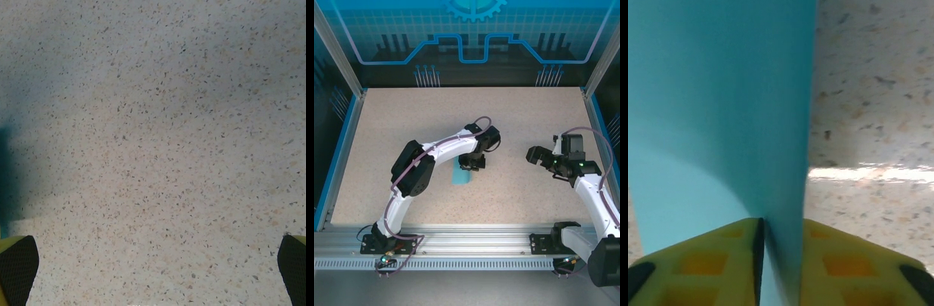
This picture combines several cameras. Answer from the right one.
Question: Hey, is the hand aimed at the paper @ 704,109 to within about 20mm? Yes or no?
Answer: no

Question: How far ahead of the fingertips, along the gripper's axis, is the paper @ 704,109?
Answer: 3.0cm

